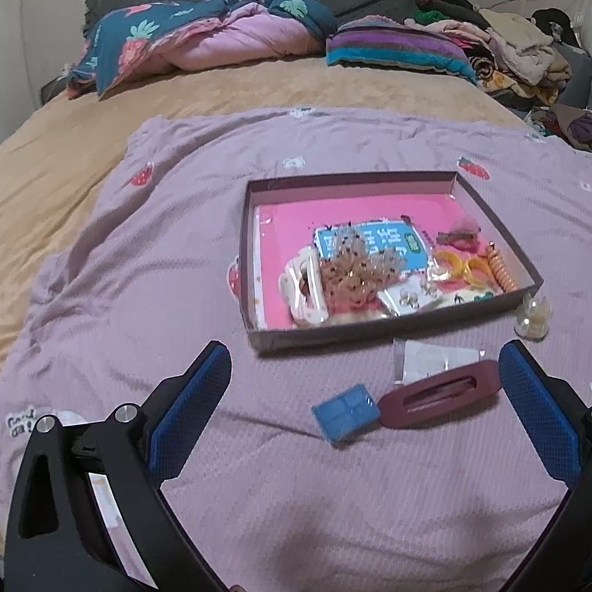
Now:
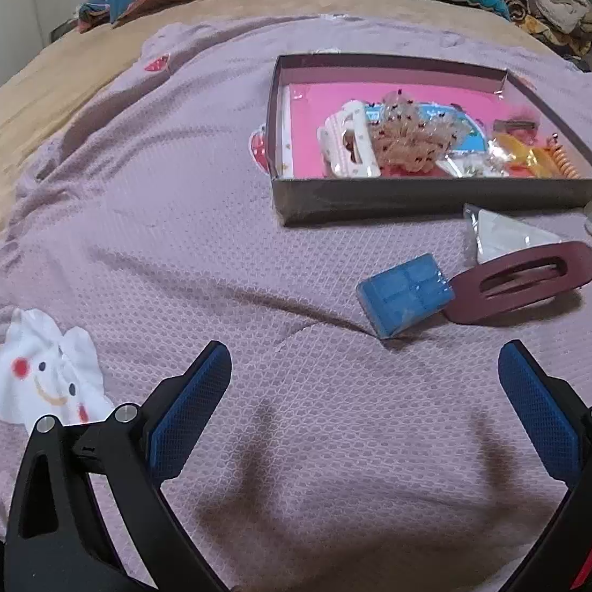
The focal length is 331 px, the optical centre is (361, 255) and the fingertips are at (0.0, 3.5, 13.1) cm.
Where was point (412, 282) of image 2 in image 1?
[348, 406]
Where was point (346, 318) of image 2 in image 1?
[304, 430]
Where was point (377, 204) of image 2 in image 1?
[328, 339]
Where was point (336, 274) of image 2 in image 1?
[297, 397]
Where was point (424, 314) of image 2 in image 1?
[358, 428]
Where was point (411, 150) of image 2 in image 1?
[354, 290]
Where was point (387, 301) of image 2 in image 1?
[330, 421]
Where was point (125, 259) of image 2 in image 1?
[143, 383]
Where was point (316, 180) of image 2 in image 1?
[277, 330]
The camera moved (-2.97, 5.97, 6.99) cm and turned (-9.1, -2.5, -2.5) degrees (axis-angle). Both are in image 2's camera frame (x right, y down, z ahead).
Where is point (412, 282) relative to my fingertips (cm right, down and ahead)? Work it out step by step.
In image 1: (348, 406)
Lens distortion: too large to triangulate
Depth by eye ≈ 16.8 cm
Right of the camera = (x - centre x) · depth / focal length = (412 - 361) · 16.8 / 331 = 2.6 cm
Down from the camera = (y - centre y) · depth / focal length = (282 - 255) · 16.8 / 331 = 1.4 cm
Offset = (right, down, depth) - fingertips = (2.6, 1.4, 16.8) - (0.0, 3.5, 13.1) = (2.6, -2.1, 3.7) cm
If I closed now, would that point be between the fingertips? no
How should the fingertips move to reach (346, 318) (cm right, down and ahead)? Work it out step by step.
In image 1: (304, 430)
Lens distortion: too large to triangulate
Depth by eye ≈ 17.3 cm
Right of the camera = (x - centre x) · depth / focal length = (346 - 361) · 17.3 / 331 = -0.8 cm
Down from the camera = (y - centre y) · depth / focal length = (318 - 255) · 17.3 / 331 = 3.3 cm
Offset = (right, down, depth) - fingertips = (-0.8, 3.3, 17.3) - (0.0, 3.5, 13.1) = (-0.8, -0.2, 4.2) cm
If I closed now, would that point be between the fingertips? no
